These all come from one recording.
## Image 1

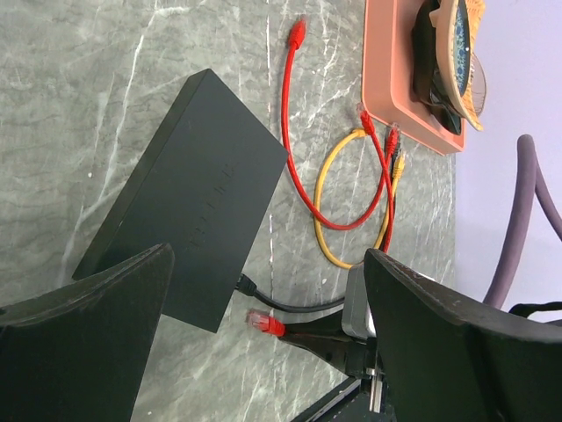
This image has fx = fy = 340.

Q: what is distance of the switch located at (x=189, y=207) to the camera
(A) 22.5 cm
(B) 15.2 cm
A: (A)
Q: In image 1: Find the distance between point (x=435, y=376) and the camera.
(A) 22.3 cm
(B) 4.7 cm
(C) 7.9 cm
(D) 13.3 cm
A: (C)
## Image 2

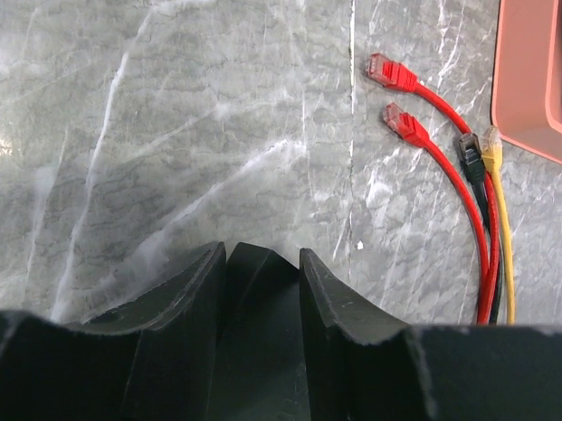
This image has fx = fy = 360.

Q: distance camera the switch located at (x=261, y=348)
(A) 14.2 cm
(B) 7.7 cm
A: (A)
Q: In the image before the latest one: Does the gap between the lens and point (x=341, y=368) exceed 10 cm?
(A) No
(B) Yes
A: (B)
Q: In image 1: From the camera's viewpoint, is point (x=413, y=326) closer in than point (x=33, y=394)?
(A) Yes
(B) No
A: (B)
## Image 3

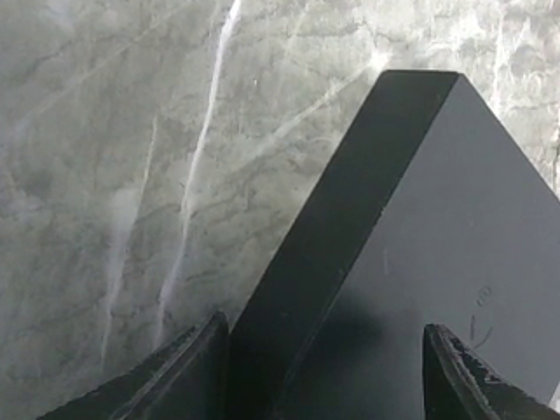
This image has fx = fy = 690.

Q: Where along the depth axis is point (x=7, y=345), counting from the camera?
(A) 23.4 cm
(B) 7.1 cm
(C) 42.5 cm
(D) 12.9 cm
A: (D)
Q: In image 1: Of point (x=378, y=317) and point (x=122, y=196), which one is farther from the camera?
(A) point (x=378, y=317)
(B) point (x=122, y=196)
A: (B)
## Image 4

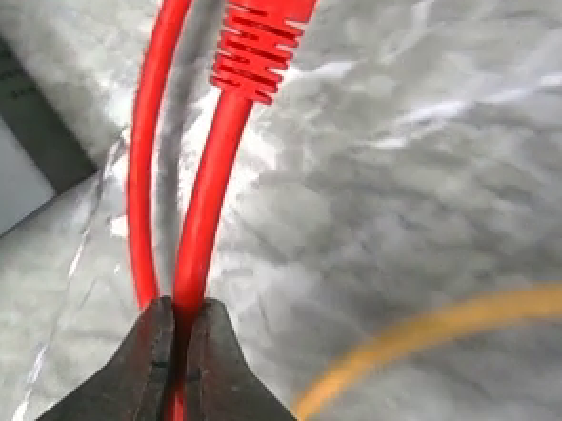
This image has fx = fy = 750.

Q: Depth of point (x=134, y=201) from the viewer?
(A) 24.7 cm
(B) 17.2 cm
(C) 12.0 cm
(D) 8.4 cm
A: (B)
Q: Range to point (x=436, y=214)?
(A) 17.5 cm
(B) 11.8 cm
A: (A)
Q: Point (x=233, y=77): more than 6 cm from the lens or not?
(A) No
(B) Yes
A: (B)
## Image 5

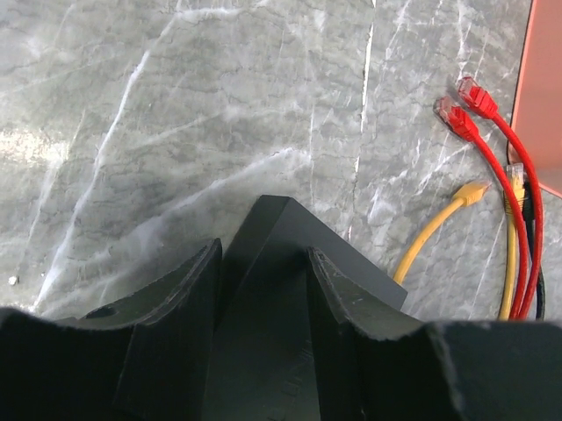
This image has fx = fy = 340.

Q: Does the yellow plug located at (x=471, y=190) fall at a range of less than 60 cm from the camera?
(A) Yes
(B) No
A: (A)
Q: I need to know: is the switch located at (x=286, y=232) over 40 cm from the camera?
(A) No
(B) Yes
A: (A)
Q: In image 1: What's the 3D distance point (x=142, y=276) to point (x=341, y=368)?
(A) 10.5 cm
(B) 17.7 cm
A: (B)
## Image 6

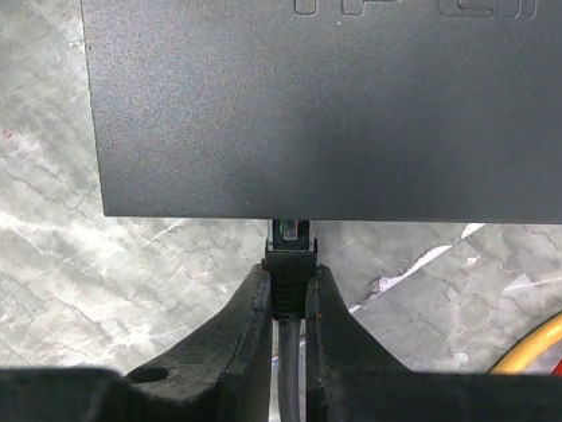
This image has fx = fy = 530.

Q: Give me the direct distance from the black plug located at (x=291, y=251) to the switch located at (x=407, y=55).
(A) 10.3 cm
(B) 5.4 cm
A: (B)
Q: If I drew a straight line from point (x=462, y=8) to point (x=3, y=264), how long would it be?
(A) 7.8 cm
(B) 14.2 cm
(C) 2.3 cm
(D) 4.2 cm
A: (B)
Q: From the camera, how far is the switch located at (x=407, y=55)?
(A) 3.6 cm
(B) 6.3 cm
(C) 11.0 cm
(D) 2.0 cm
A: (C)
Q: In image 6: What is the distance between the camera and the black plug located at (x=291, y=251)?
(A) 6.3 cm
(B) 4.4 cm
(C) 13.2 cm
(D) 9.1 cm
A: (C)
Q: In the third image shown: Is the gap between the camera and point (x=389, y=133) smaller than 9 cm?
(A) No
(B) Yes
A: (A)
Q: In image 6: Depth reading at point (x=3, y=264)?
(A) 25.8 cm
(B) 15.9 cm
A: (B)
